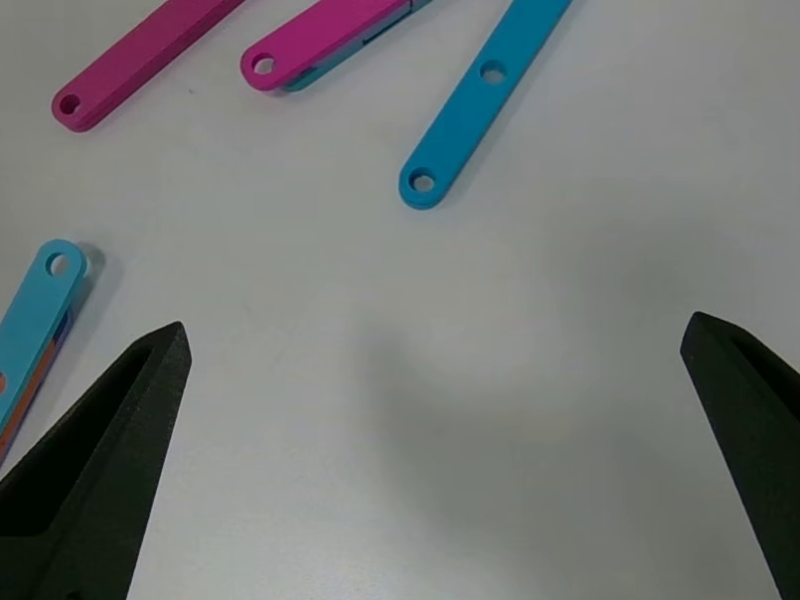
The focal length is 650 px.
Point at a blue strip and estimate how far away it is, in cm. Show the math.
Pixel: (481, 95)
Edge pixels: (459, 83), (500, 110)
Apparent size = sqrt((500 - 459)**2 + (110 - 83)**2) = 49 px
Physical size ~ 1.8 cm
Distance = focal length * physical size / apparent size = 650 * 1.8 / 49 = 23.9 cm
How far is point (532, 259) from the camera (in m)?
0.234
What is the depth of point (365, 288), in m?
0.239
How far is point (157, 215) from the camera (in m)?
0.256
